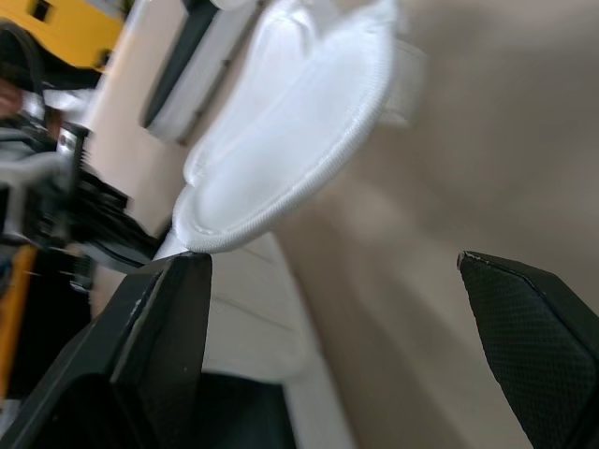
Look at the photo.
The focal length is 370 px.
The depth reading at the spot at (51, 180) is 20.5 centimetres.
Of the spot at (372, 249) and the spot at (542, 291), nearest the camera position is the spot at (542, 291).
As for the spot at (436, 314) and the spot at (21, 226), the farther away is the spot at (21, 226).
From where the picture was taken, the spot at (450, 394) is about 9.9 centimetres away.
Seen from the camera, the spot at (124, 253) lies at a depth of 22.4 centimetres.
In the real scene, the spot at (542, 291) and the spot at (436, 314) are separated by 4.5 centimetres, point to point.
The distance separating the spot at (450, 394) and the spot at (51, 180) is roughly 22.4 centimetres.
